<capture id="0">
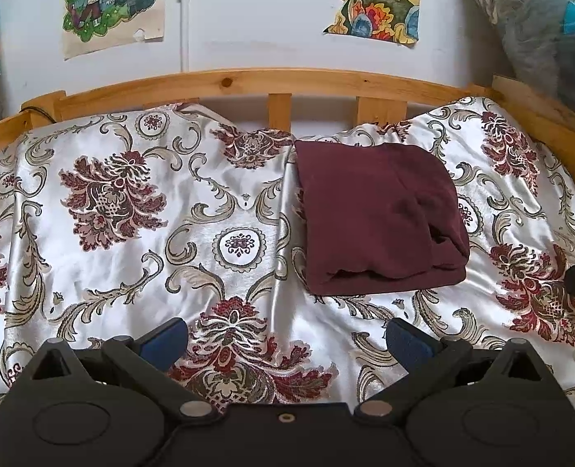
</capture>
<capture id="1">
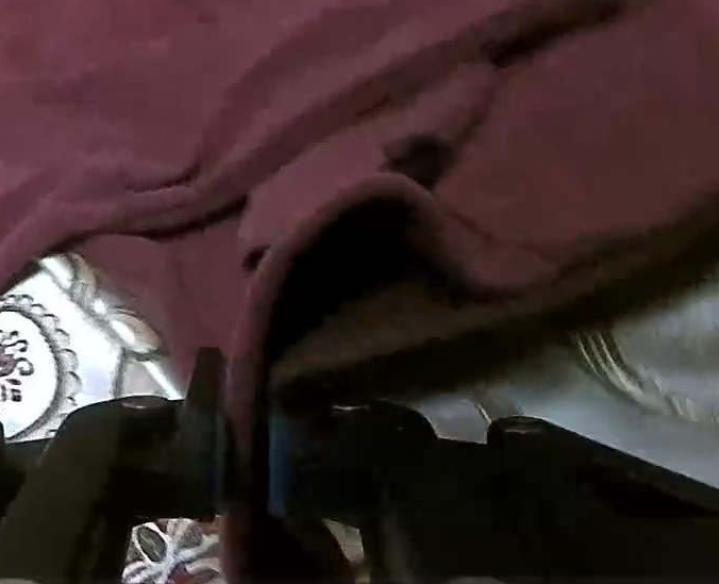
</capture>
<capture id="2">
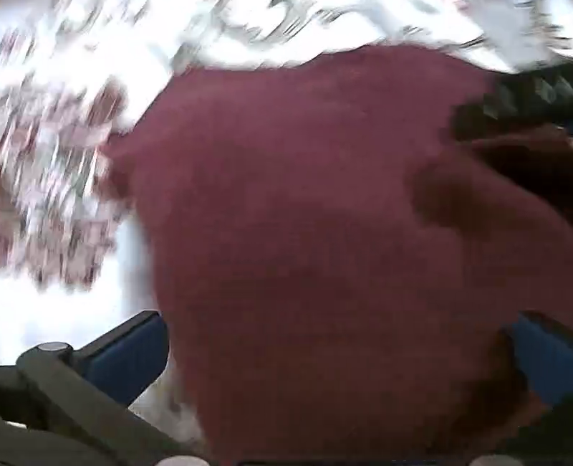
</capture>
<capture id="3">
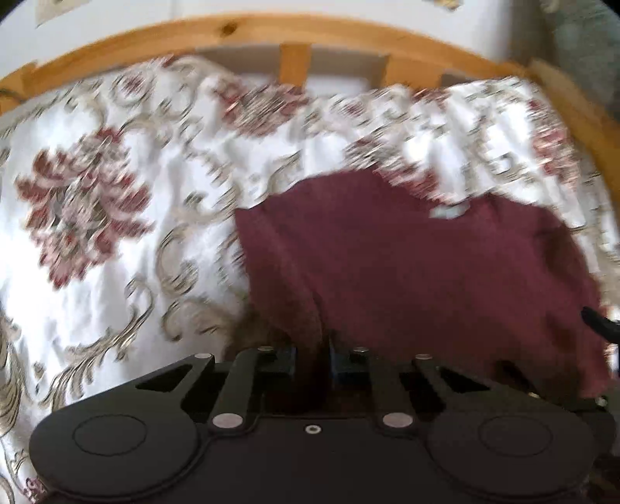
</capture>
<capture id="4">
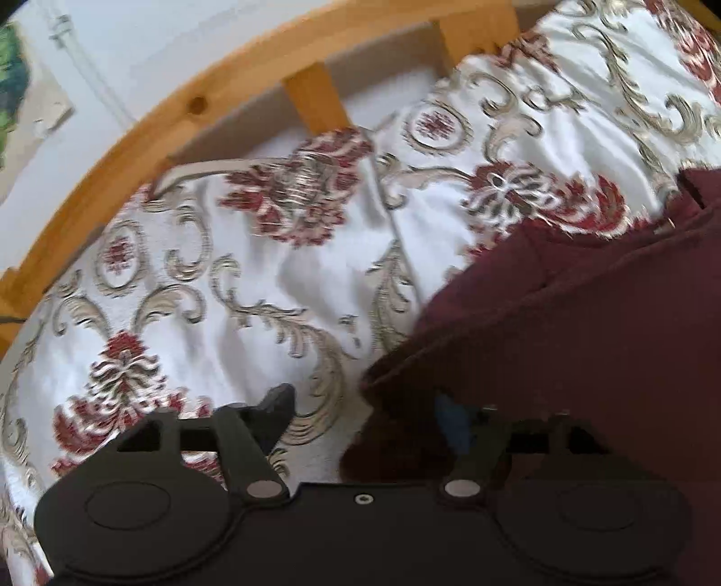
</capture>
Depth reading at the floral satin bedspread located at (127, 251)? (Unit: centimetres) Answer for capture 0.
34.0 centimetres
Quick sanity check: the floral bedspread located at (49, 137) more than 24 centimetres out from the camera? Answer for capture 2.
yes
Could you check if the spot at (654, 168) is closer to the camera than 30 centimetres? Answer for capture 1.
yes
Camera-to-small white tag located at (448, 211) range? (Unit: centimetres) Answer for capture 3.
30.7 centimetres
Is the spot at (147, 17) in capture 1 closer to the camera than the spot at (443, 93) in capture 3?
yes
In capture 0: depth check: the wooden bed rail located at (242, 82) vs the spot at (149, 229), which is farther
the wooden bed rail located at (242, 82)
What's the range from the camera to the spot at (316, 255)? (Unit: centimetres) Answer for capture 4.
27.7 centimetres
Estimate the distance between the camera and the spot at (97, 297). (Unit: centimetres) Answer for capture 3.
20.7 centimetres
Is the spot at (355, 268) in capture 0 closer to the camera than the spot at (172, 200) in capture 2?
no
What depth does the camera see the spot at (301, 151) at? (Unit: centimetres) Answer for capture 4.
31.7 centimetres
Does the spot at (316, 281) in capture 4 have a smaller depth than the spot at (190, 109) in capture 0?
yes
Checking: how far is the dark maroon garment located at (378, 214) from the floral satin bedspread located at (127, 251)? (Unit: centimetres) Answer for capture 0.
30.1 centimetres
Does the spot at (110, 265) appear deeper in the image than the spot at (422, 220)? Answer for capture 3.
no
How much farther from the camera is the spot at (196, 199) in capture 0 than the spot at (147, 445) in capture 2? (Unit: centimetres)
36.6 centimetres
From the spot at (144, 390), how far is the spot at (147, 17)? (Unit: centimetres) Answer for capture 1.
17.4 centimetres
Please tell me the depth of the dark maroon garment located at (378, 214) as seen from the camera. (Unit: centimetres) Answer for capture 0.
33.5 centimetres
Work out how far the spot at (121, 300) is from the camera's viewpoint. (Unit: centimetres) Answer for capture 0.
29.3 centimetres
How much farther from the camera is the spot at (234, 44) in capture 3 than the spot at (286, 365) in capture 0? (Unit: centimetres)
10.4 centimetres
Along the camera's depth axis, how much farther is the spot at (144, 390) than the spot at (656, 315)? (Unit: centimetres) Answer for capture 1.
7.1 centimetres
